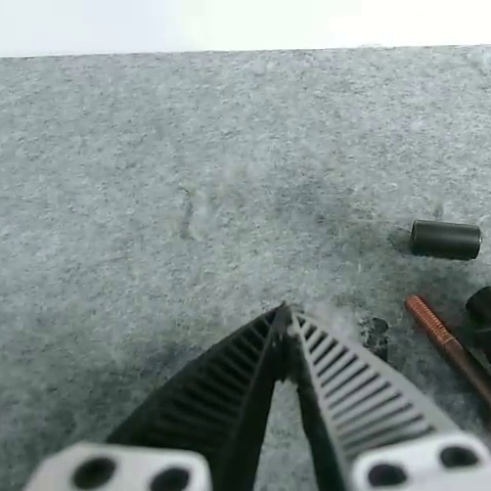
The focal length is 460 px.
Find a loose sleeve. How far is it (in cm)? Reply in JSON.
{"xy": [445, 240], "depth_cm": 23.9}
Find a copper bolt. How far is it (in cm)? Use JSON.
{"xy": [464, 360], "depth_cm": 19.9}
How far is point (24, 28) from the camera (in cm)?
39.7
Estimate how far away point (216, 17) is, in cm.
38.9
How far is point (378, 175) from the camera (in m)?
0.294
